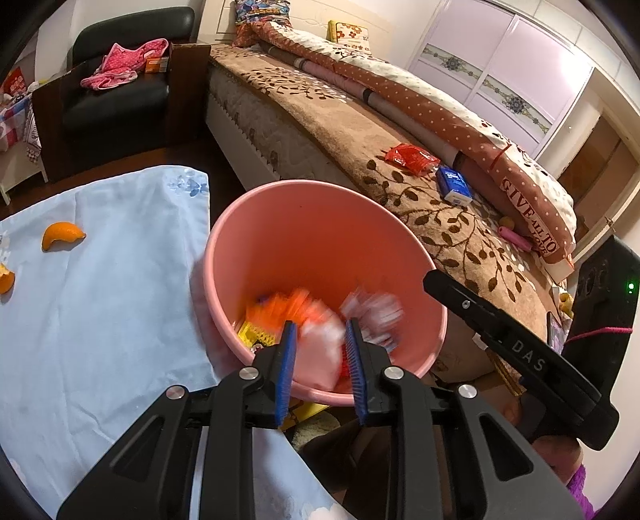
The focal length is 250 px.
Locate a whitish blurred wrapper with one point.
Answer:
[372, 312]

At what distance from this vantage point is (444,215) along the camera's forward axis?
35.8 cm

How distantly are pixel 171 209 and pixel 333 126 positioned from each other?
374 millimetres

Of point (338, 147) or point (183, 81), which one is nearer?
point (338, 147)

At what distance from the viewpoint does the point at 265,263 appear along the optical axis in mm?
311

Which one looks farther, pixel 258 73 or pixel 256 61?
pixel 256 61

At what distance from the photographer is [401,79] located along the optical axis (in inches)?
19.27

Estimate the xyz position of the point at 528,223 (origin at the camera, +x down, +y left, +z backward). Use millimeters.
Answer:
(-81, -418, -359)

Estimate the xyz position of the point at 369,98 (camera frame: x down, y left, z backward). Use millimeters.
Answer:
(-486, -141, -596)

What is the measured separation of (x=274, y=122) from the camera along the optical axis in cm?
56.3

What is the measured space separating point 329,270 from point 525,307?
33.3cm

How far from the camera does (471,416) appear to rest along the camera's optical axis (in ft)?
0.172

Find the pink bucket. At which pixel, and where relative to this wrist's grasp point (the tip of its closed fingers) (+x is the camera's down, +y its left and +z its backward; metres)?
[320, 224], offset (-0.082, 0.000, -0.163)

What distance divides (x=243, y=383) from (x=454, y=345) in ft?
1.217

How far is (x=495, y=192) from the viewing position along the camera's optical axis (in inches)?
16.47

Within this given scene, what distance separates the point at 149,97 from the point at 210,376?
119.9 centimetres

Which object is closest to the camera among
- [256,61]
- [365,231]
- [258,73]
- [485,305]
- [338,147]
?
[485,305]

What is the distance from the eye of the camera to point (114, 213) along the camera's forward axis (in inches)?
7.34

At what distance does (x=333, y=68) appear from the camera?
64.2cm
